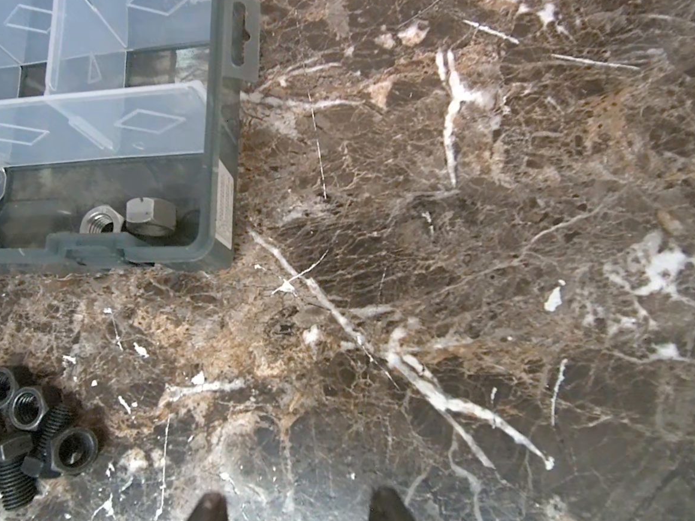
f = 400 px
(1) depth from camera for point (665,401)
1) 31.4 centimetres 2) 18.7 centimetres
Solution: 2
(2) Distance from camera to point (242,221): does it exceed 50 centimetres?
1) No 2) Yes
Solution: 1
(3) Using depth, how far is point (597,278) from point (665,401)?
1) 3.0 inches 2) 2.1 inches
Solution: 2
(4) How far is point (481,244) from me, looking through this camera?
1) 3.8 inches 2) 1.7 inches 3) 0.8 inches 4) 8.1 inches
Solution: 4
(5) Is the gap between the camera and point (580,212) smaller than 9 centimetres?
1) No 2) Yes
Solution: 1
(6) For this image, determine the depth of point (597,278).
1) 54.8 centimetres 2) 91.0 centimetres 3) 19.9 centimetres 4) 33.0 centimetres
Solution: 3
